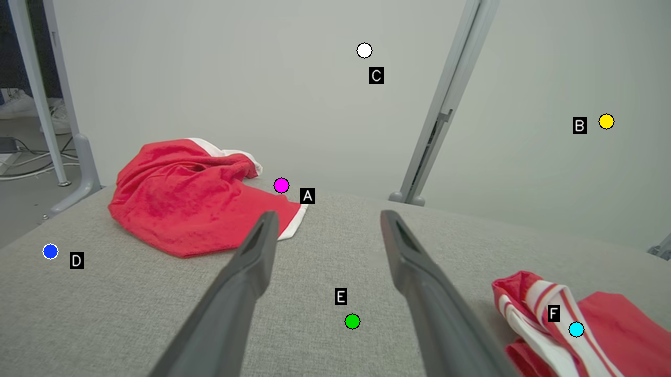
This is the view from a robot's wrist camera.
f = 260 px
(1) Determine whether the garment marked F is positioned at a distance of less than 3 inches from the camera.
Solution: No
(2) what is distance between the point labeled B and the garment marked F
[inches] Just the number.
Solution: 32.8
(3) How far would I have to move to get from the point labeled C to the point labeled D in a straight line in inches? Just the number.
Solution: 26.6
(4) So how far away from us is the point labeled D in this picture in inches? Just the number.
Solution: 9.2
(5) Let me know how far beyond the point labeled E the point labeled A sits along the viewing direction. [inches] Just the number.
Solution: 9.1
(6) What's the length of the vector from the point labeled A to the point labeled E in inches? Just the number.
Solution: 11.2
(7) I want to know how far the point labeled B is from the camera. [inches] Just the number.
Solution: 26.9
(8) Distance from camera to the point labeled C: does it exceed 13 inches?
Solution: Yes
